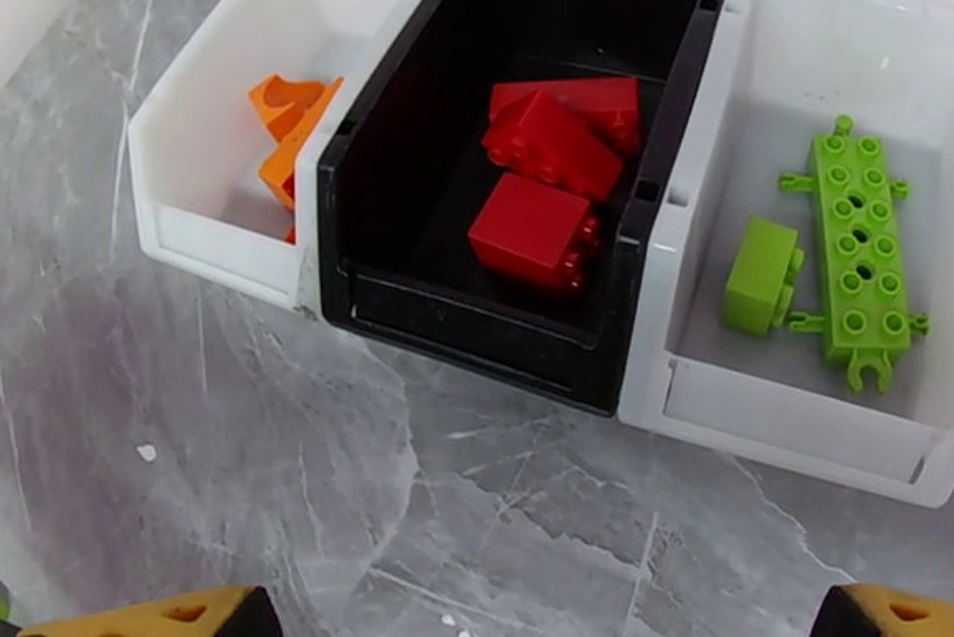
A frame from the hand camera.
Suppose a half-photo thumbnail must include the small green lego seen at <759, 288>. Which half, right or left, should it show?
right
With the camera turning rightward, would whatever is at the centre of the current view leave the shot later or earlier than the small green lego seen at <759, 288>?
earlier
